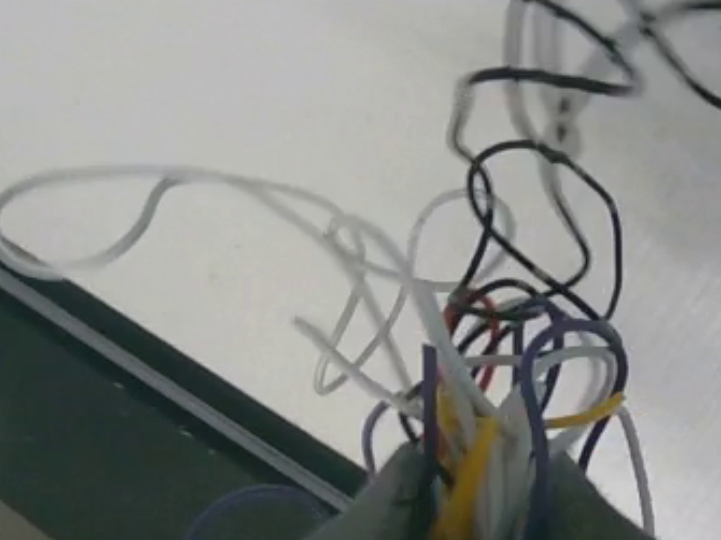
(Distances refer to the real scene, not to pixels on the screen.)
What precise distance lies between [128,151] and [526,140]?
0.164 meters

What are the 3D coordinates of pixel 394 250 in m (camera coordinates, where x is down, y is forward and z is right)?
(-0.006, 0.292, 0.012)

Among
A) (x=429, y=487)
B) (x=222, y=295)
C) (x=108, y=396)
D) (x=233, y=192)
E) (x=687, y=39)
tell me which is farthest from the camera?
(x=108, y=396)

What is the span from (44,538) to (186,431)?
15.4cm

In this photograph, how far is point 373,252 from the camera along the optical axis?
11.68 inches

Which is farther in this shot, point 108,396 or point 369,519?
point 108,396

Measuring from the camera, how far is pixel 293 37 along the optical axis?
285 mm

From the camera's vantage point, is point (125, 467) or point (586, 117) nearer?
point (586, 117)

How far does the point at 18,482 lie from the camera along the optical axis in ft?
1.528

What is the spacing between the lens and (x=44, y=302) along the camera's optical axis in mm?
409

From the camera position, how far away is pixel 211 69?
0.308 metres

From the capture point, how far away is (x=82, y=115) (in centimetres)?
34.9

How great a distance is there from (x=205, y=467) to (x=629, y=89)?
251 mm

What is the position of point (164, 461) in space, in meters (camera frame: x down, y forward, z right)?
(0.088, 0.395, -0.089)

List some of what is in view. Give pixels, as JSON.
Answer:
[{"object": "cables", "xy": [487, 396]}]

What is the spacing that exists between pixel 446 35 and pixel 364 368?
125mm

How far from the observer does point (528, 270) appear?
0.266 meters

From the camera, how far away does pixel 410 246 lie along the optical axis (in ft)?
0.945
